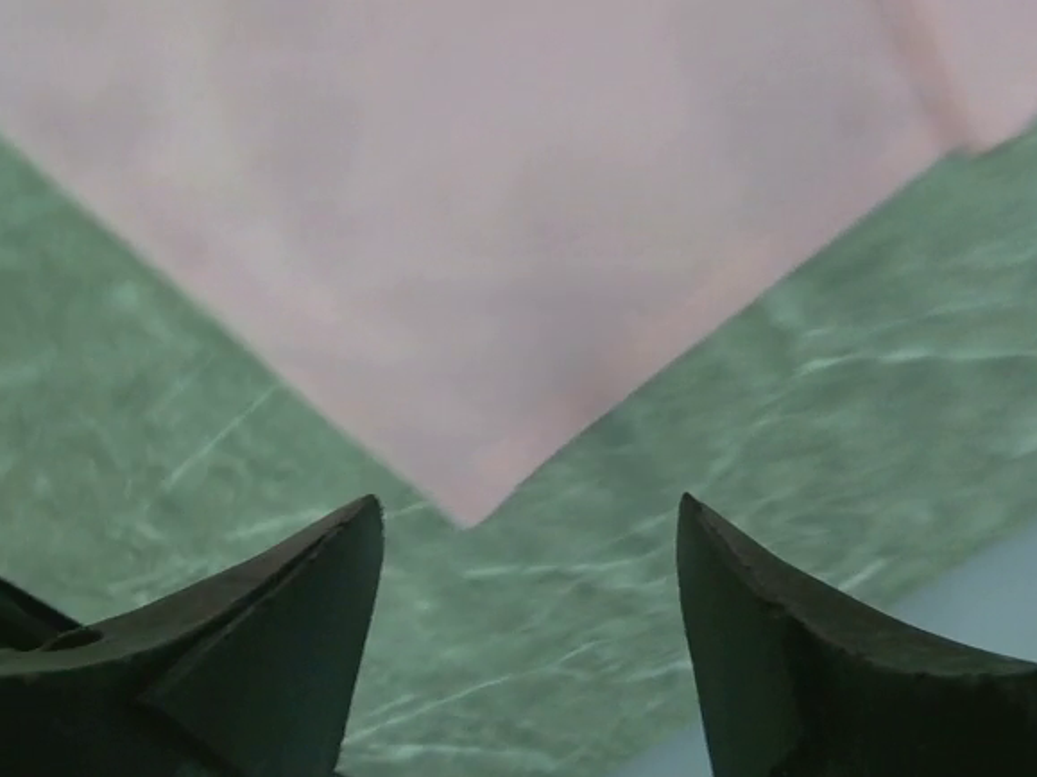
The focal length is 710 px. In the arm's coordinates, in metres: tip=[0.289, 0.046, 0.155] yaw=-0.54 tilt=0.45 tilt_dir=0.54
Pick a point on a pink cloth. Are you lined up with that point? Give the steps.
Pink cloth: at (468, 213)
Where the gripper would land: (462, 309)
Error right in the picture ≈ 0.004 m
Error up in the picture ≈ 0.036 m
Picture right, in the arm's axes = (cos(yaw), sin(yaw)) = (cos(-0.54), sin(-0.54)) = (0.858, -0.514)
Picture up, in the arm's axes = (-sin(yaw), cos(yaw)) = (0.514, 0.858)
Move = error right * picture right + error up * picture up = 0.004 * (0.858, -0.514) + 0.036 * (0.514, 0.858) = (0.022, 0.029) m
Target = tip + move = (0.289, 0.046) + (0.022, 0.029) = (0.311, 0.075) m
Length of the move = sqrt(0.022^2 + 0.029^2) = 0.036 m
Lined up (within 0.02 m)? 0.036 >= 0.02, so no
